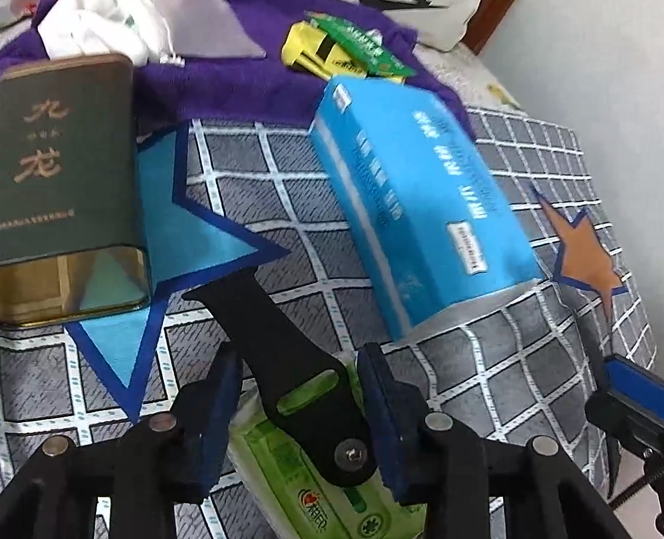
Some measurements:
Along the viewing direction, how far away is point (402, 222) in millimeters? About 171 millimetres.
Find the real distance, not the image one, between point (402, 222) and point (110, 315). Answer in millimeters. About 144 millimetres.
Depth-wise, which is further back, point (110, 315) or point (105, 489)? Point (110, 315).
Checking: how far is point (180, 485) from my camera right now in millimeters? About 60 millimetres.
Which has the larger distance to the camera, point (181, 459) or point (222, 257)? Point (222, 257).
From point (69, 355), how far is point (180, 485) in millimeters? About 110 millimetres.
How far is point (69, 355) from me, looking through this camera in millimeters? About 129 millimetres.
